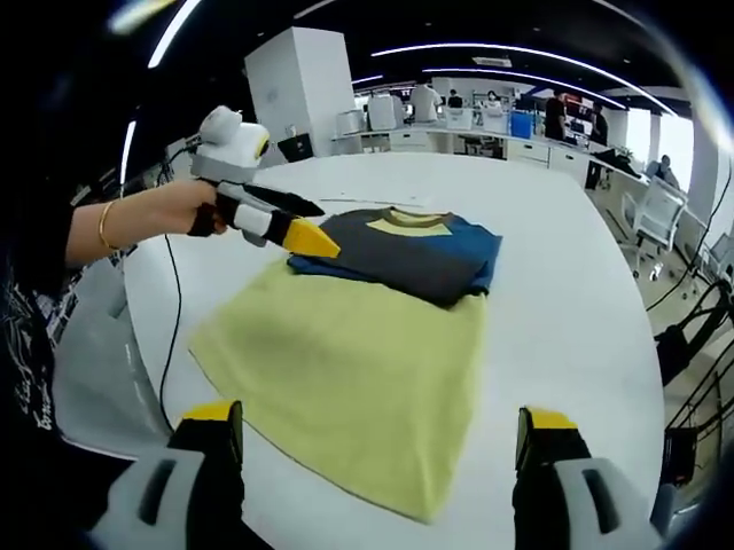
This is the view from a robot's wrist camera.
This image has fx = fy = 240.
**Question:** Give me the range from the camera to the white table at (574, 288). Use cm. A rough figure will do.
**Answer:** 25 cm

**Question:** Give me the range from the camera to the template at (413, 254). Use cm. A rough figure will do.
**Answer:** 34 cm

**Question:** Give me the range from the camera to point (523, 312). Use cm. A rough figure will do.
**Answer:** 24 cm

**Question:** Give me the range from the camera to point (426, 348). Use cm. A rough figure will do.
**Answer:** 23 cm

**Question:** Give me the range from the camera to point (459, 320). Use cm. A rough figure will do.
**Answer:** 25 cm

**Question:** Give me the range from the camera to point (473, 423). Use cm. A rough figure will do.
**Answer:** 17 cm

